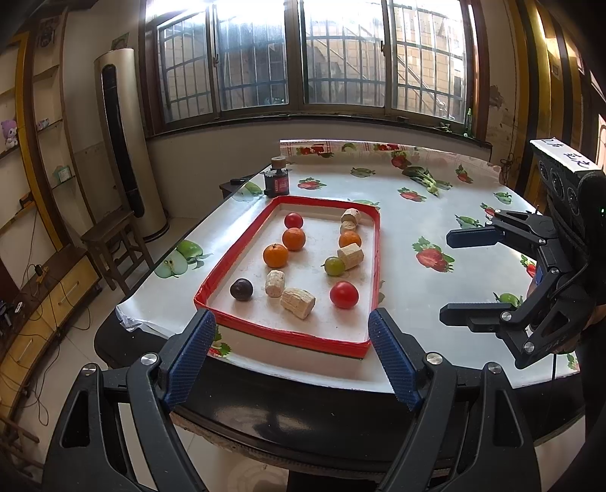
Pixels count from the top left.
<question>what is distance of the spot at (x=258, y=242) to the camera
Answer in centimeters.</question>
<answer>Approx. 38.8 cm</answer>
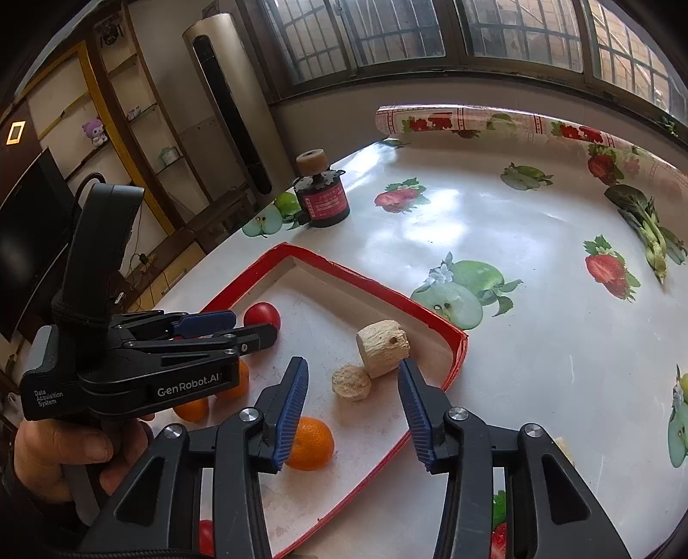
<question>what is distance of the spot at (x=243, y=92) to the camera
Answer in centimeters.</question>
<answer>Approx. 123.5 cm</answer>
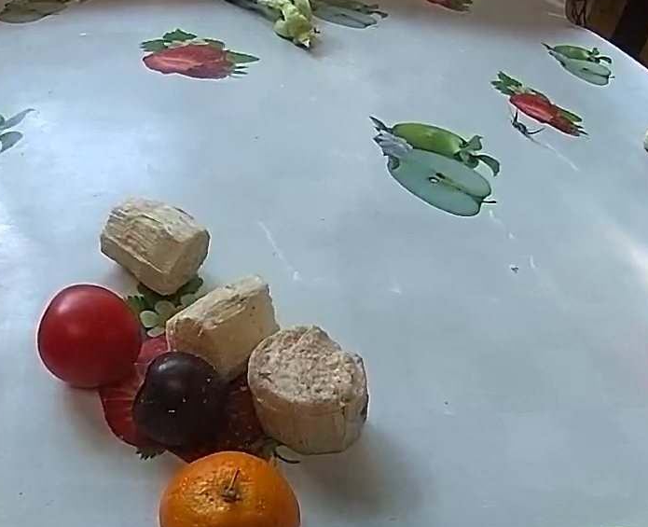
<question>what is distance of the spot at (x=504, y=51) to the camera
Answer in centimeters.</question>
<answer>Approx. 52.2 cm</answer>
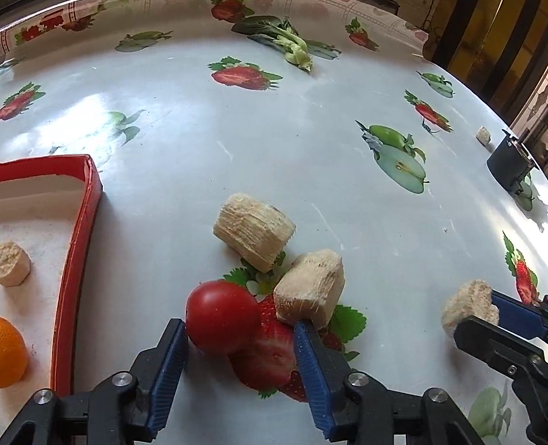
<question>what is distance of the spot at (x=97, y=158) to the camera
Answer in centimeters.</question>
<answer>Approx. 16.6 cm</answer>
